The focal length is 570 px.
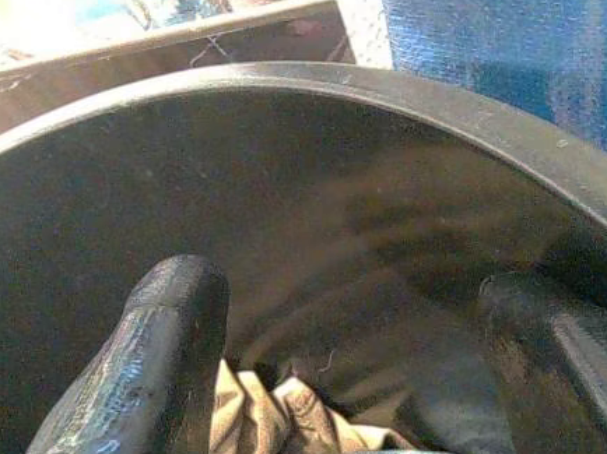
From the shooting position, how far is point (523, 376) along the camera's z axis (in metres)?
0.087

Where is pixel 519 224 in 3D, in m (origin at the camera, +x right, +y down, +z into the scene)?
(0.041, -0.001, 0.107)

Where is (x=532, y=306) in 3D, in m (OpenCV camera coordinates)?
(0.035, 0.012, 0.086)

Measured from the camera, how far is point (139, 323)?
0.073 m

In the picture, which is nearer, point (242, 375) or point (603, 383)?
point (603, 383)

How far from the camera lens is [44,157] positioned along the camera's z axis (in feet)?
0.589

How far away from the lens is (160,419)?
0.063 meters

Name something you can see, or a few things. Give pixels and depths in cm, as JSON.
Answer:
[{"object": "tan cloth", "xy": [259, 429], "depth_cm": 27.7}]

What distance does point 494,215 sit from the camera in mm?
114

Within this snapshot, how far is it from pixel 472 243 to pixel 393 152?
28 millimetres

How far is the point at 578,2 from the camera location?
0.178 metres

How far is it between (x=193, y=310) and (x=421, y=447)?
0.796 feet

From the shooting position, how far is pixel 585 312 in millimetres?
80

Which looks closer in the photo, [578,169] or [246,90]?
[578,169]

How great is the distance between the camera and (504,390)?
0.322ft

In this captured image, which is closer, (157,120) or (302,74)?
(302,74)

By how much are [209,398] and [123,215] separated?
4.99 inches

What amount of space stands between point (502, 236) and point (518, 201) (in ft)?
0.046
